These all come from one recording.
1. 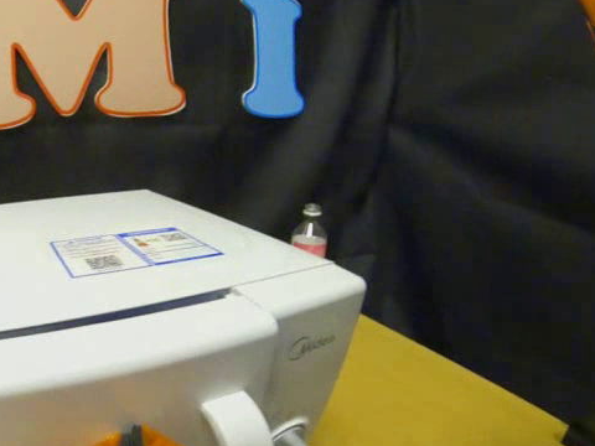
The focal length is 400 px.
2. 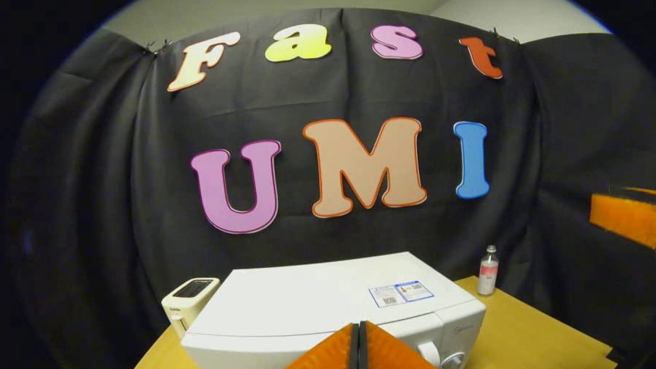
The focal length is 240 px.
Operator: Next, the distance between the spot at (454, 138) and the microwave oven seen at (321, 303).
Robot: 66.8 cm.
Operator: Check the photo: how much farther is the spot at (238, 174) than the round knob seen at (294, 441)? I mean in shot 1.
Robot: 46.7 cm.
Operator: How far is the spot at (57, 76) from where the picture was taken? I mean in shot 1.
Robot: 43.6 cm.
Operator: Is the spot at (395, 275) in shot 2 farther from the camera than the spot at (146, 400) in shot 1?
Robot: Yes.
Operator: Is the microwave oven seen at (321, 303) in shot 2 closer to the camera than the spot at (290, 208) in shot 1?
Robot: Yes.
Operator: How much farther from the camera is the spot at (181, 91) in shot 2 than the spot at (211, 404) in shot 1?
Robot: 53.5 cm.
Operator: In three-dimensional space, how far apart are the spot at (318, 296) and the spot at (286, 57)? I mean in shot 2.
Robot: 81.6 cm.
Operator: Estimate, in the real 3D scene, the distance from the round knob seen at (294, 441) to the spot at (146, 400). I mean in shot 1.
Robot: 12.0 cm.
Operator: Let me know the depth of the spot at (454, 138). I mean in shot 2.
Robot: 66.2 cm.
